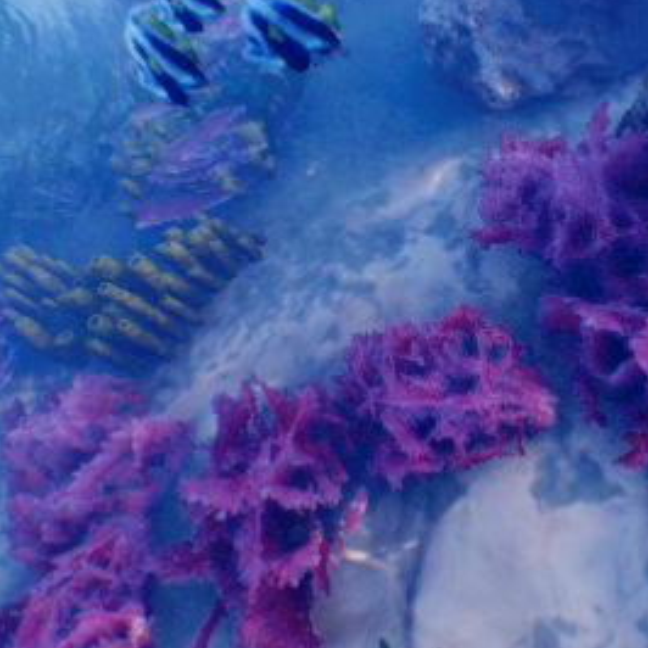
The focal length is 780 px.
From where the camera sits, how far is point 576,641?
3.78m

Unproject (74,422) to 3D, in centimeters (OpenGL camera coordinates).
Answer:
(-178, -70, -634)

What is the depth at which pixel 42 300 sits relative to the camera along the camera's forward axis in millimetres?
7946

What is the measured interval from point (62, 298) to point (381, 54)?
4.01m

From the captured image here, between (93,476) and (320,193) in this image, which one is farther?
(320,193)

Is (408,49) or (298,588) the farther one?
(408,49)

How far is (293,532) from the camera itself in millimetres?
4899

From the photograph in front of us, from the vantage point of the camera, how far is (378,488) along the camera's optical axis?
15.6 feet

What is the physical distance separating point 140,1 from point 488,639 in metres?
10.0

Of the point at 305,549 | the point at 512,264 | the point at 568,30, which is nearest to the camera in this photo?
the point at 305,549

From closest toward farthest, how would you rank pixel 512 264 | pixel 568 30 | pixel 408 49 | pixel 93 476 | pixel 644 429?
pixel 644 429, pixel 512 264, pixel 93 476, pixel 568 30, pixel 408 49

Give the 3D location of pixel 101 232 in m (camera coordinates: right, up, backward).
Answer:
(-2.27, 1.02, -8.82)

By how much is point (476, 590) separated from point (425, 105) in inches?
184

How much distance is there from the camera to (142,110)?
349 inches

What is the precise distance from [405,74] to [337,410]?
4.05 m

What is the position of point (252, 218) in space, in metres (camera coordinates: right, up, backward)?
(-0.61, 1.04, -7.56)

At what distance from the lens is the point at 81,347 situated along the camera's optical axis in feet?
24.6

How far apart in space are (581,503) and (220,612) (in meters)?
2.07

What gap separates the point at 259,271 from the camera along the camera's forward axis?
6979mm

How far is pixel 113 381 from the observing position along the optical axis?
6769 mm

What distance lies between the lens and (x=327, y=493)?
470 centimetres

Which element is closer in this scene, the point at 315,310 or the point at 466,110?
the point at 315,310

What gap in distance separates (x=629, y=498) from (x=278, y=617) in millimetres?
1950
